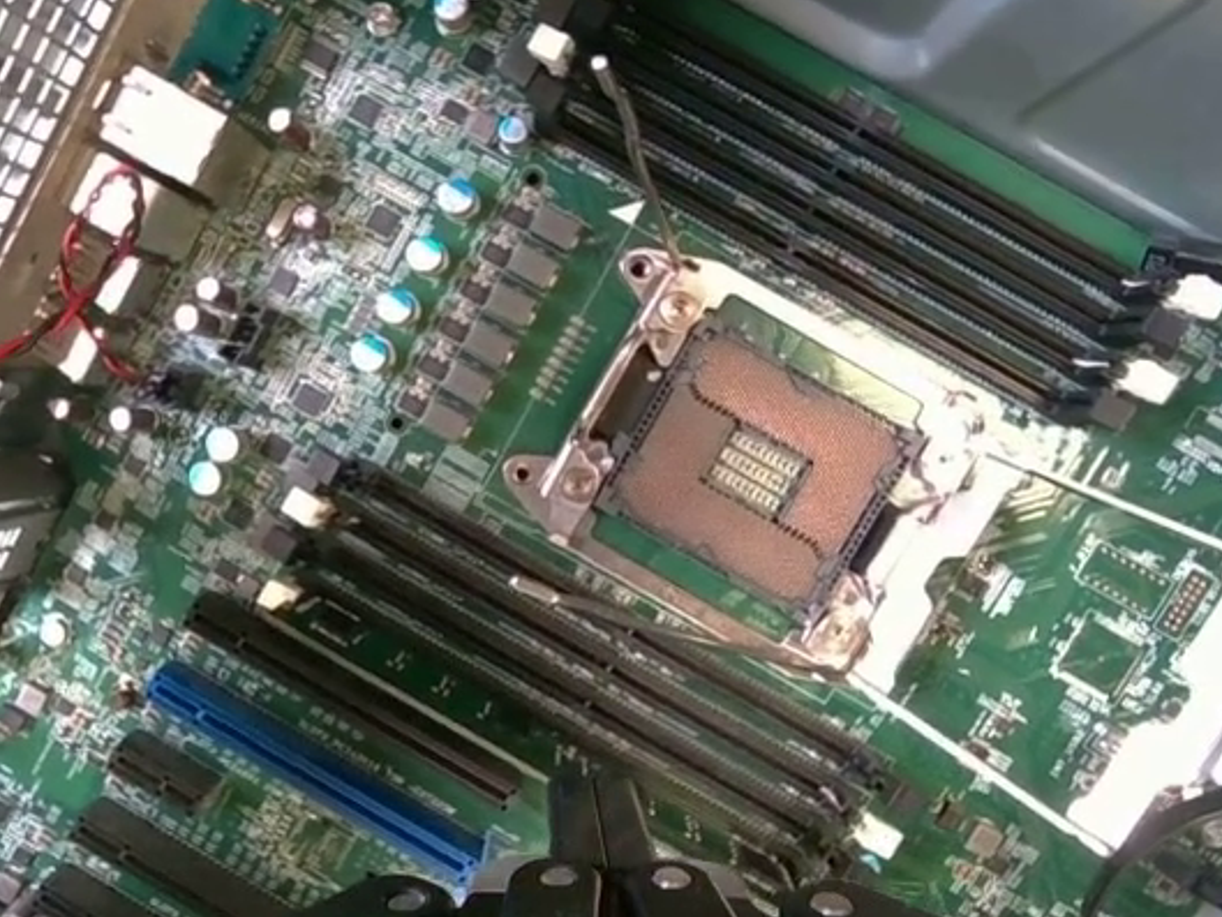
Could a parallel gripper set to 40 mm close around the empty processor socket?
no

